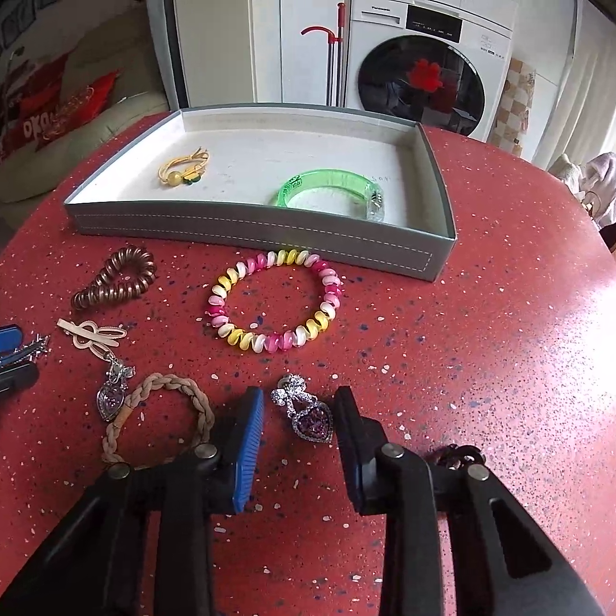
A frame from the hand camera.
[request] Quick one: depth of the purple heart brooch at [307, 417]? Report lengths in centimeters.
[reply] 12.2
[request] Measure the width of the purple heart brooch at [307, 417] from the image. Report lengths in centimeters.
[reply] 1.6
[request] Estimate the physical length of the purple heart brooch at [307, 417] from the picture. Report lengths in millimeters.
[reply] 35
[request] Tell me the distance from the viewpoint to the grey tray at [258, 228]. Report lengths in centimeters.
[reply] 16.0
